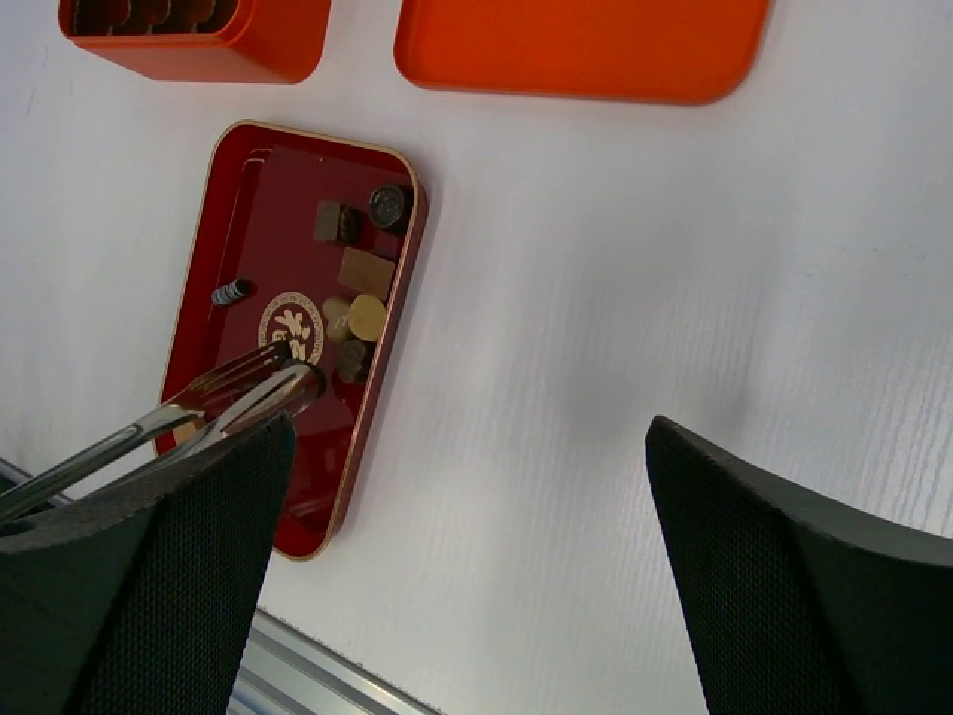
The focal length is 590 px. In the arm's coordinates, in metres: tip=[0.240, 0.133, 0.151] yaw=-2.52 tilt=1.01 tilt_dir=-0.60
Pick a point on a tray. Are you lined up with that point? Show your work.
Tray: pixel (273, 172)
Going straight down, the gripper lands at: (614, 408)
Gap right in the image ~ -0.216 m
Gap up in the image ~ 0.144 m
Image right, in the arm's axes = (cos(yaw), sin(yaw)) = (cos(-2.52), sin(-2.52)) = (-0.813, -0.582)
Image up, in the arm's axes = (-sin(yaw), cos(yaw)) = (0.582, -0.813)
Move = gap right * image right + gap up * image up = -0.216 * (-0.813, -0.582) + 0.144 * (0.582, -0.813) = (0.259, 0.009) m
New position = tip + move = (0.240, 0.133) + (0.259, 0.009) = (0.499, 0.142) m
Length of the move = sqrt(0.259**2 + 0.009**2) = 0.259 m
Lined up (within 0.02 m)? 0.259 >= 0.02, so no
